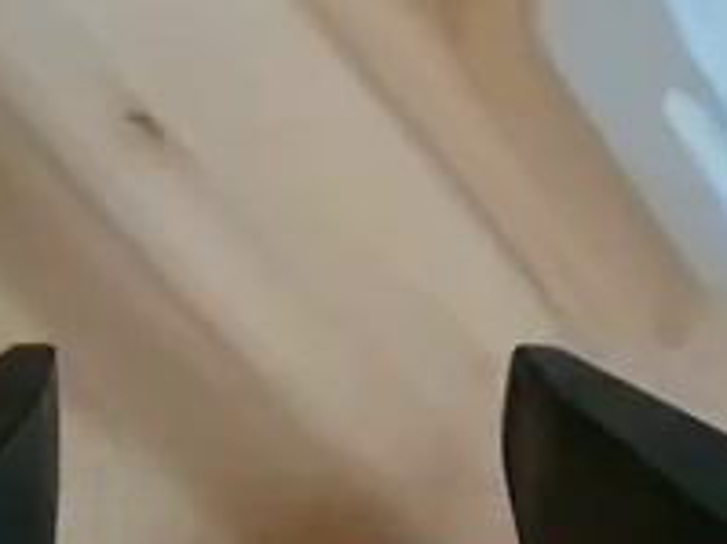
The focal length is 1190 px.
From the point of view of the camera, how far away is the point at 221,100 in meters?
0.317

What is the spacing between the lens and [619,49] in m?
0.311

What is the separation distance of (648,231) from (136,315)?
15.5 cm

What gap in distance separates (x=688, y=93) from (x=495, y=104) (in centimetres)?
6.8

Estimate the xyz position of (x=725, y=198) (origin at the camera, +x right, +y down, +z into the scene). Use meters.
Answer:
(0.089, -0.019, 0.315)

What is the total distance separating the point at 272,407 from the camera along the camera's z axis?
13.10 inches

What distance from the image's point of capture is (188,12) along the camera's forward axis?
0.311 meters

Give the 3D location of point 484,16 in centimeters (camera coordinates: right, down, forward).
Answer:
(3.3, -7.3, 34.0)

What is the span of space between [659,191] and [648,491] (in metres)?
0.274

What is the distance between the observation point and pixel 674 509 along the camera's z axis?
0.269 feet

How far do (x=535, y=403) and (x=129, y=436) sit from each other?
232 mm

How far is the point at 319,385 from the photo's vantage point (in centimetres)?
33.7

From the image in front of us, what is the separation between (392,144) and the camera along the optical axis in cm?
33.6

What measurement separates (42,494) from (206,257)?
0.741 feet

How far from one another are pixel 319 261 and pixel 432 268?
0.034 m

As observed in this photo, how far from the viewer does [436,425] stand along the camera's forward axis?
1.150ft

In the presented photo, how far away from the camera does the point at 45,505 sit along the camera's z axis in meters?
0.099

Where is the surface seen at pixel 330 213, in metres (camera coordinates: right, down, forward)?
(-0.010, -0.016, 0.332)

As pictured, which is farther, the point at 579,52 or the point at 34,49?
the point at 579,52
